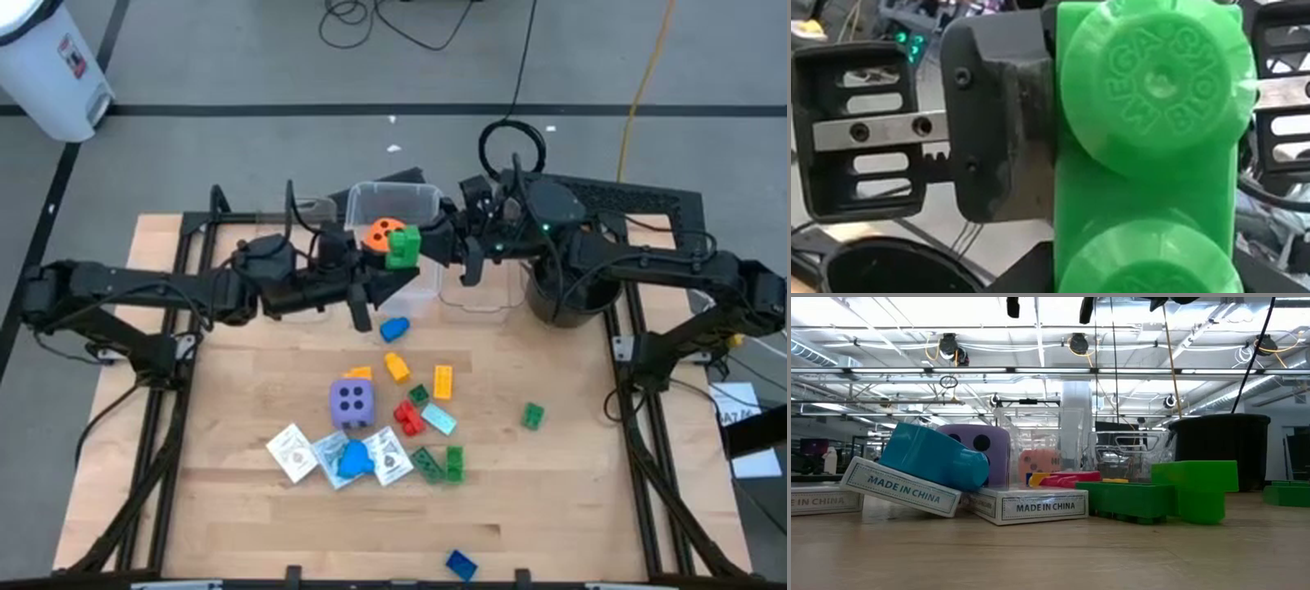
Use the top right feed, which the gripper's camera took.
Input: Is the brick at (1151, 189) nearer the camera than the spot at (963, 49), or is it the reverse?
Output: the brick at (1151, 189)
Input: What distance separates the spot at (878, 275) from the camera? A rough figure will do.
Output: 55cm
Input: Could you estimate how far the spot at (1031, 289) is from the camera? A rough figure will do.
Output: 8cm
